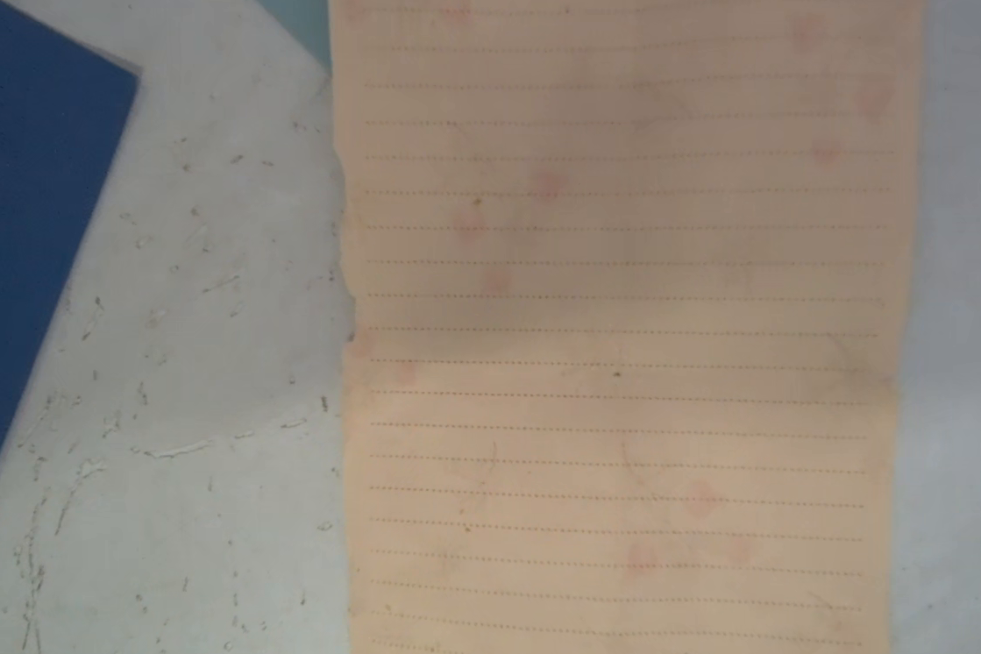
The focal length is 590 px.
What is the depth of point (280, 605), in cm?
16.8
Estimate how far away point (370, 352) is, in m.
0.16
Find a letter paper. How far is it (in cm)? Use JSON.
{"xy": [617, 323], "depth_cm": 15.3}
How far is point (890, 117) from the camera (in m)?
0.14
